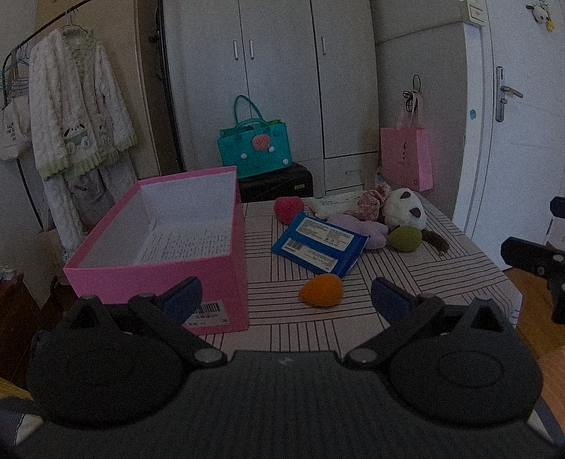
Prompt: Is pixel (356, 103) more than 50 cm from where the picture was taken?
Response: Yes

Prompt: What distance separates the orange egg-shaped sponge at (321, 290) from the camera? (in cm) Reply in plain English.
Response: About 29.5 cm.

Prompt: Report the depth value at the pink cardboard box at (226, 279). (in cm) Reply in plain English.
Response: Close to 23.8 cm.

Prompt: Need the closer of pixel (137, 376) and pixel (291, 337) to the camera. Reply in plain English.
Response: It looks like pixel (137, 376) is nearer.

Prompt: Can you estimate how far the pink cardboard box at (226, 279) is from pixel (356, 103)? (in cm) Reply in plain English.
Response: Roughly 127.1 cm.

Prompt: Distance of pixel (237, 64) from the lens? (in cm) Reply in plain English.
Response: The camera is 103.5 cm from pixel (237, 64).

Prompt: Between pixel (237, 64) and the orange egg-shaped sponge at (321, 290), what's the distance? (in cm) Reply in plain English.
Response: About 110.4 cm, straight-line.

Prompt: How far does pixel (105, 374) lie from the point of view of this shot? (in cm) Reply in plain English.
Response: I'd estimate 4.2 cm.

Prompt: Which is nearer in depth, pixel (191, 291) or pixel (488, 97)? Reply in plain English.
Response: Pixel (191, 291), it seems.

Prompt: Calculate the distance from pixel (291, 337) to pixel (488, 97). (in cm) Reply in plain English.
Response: approx 99.7 cm

